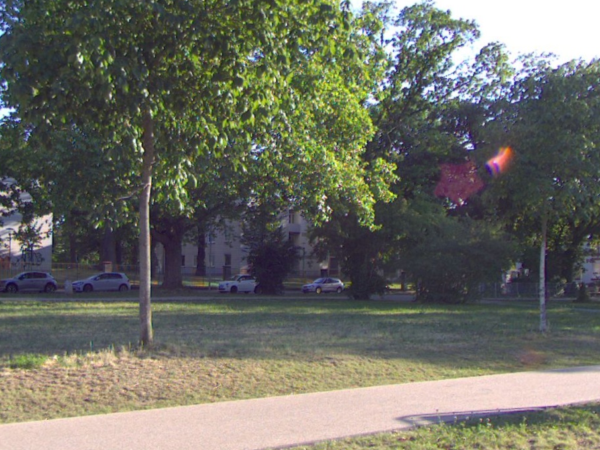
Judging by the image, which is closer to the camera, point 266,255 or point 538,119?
point 538,119

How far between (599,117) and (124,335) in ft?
36.6

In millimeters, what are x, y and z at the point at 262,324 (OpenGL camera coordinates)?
(-835, -2078, -14216)

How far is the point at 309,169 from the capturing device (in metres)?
25.4

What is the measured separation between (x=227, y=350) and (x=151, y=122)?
3.64 m

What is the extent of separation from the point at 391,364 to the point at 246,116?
4.03 metres

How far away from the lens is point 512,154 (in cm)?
1483

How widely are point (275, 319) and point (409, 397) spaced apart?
8.24 m

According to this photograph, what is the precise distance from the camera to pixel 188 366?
26.3 feet

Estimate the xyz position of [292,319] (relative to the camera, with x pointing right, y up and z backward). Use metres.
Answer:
(-0.21, -2.16, -15.50)

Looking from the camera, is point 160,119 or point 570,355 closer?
point 160,119

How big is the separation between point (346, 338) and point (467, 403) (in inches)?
170

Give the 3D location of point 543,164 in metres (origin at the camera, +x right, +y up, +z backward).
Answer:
(5.54, 1.31, -16.63)

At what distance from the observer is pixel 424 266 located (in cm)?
3176

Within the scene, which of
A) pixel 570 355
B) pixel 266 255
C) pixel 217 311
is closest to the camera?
pixel 570 355

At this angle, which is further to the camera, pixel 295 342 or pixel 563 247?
pixel 563 247

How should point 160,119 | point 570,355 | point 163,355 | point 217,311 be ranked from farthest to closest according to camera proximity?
point 217,311, point 570,355, point 160,119, point 163,355

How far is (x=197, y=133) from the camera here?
418 inches

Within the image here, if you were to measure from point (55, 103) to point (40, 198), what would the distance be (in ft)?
68.1

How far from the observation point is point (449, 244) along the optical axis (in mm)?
30569

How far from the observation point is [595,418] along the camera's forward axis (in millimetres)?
7417

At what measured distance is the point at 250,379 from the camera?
26.3 feet

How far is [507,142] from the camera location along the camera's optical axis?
1606 centimetres
